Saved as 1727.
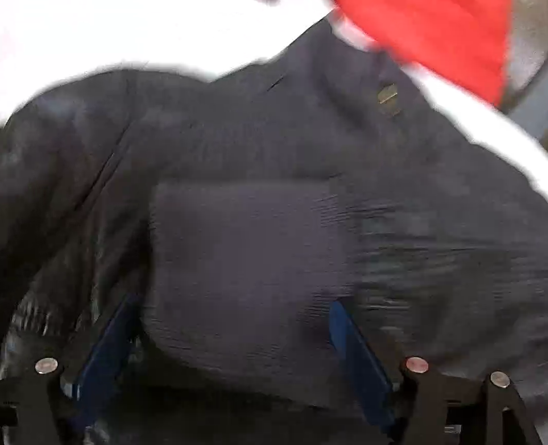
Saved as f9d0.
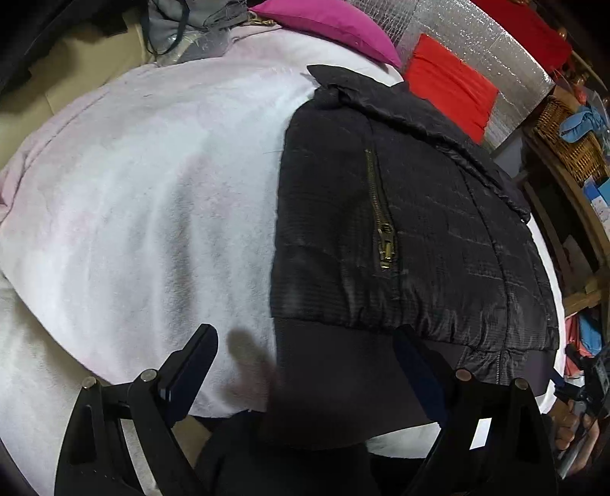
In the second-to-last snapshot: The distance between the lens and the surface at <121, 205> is 0.126 m.
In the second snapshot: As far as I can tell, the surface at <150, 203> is 0.146 m from the camera.
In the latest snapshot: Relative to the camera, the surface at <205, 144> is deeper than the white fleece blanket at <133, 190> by 0.036 m.
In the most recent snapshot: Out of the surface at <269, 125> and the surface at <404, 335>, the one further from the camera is the surface at <269, 125>.
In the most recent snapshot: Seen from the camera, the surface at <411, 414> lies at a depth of 0.109 m.
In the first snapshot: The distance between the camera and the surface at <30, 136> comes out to 0.127 m.
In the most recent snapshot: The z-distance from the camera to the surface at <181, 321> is 0.124 m.
